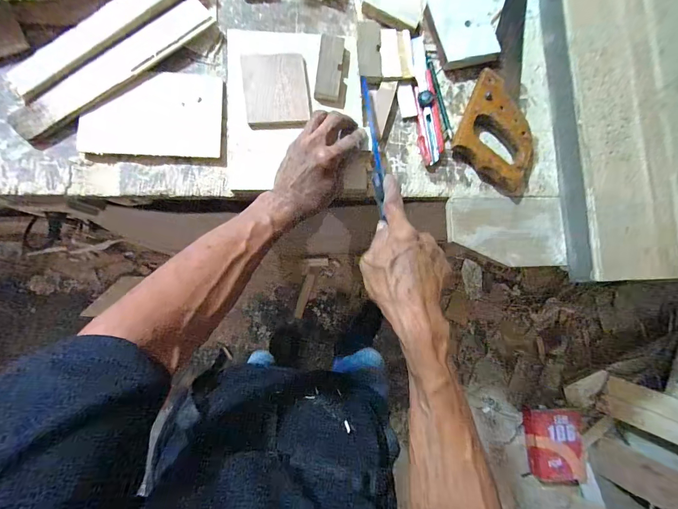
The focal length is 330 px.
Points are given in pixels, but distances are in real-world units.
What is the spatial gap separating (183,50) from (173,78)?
41 millimetres

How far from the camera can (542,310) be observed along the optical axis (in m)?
1.360

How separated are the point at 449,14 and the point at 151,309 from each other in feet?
1.781

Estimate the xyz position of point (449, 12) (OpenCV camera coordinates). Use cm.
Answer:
(16.2, -35.3, 48.3)

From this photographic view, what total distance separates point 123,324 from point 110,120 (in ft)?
0.979

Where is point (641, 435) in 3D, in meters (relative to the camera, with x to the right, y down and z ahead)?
(1.176, 0.703, 1.287)

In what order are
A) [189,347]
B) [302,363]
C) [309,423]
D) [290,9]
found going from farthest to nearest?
[302,363] → [290,9] → [309,423] → [189,347]

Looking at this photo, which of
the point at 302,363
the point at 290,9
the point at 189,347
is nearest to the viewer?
the point at 189,347

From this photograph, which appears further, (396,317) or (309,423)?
(309,423)

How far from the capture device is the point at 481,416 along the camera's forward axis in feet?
4.253

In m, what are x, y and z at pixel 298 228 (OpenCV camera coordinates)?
(-0.151, -0.099, 1.243)

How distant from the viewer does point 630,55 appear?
0.515m

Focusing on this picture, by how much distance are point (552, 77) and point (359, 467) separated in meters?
0.600

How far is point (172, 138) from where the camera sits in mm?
417

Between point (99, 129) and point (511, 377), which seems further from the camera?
point (511, 377)

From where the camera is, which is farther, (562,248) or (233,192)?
(562,248)

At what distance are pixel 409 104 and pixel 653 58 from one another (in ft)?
1.303

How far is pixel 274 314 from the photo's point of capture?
1.249 metres

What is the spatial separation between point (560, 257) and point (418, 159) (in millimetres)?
251

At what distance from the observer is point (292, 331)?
1.247 m

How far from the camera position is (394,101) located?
0.464 m

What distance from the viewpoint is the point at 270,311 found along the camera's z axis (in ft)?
4.093

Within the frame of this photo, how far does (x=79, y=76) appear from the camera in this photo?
40.1 cm
